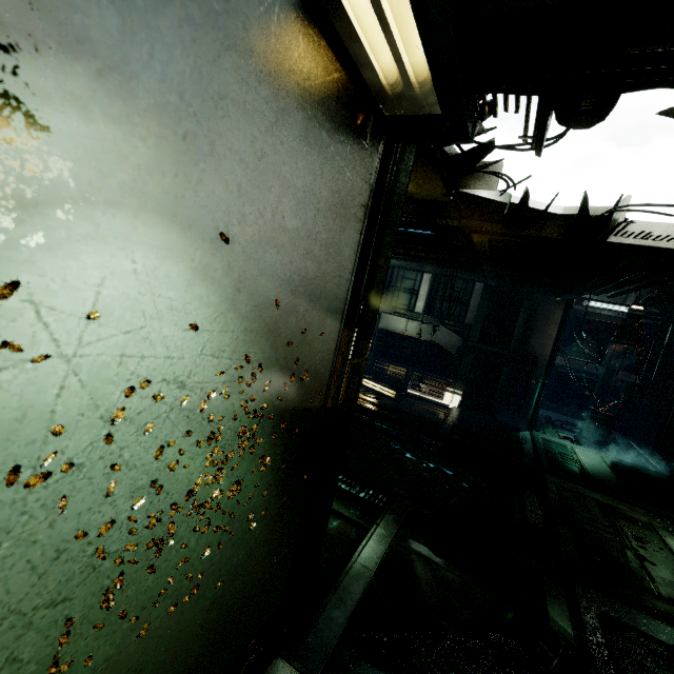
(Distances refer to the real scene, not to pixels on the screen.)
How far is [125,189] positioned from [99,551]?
0.76m

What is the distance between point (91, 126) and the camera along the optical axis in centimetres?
61

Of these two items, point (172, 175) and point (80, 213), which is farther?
point (172, 175)

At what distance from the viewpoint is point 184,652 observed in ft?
4.15

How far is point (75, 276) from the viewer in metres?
0.64

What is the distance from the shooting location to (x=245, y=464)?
1303 mm

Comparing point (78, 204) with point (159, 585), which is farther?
point (159, 585)

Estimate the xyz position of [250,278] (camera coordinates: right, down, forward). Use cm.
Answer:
(-27, -18, 106)

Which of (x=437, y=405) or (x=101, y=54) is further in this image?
(x=437, y=405)

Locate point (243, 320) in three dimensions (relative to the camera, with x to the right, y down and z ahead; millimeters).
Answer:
(-300, -53, 1085)

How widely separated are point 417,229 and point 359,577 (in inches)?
262

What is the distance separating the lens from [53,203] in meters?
0.59

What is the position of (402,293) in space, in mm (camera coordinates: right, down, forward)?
(2460, -1633, 12594)

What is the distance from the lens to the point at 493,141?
3.19 metres

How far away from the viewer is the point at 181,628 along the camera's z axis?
1210mm

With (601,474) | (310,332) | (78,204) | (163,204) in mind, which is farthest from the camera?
(601,474)

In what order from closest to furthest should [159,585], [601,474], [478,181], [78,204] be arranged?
[78,204]
[159,585]
[478,181]
[601,474]

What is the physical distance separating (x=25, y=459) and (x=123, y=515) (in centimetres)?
32

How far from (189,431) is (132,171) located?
599 millimetres

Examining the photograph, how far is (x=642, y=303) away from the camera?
1124cm

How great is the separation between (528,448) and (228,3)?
10586 millimetres

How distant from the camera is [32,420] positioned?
0.64m

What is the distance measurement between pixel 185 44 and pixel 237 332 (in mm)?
702
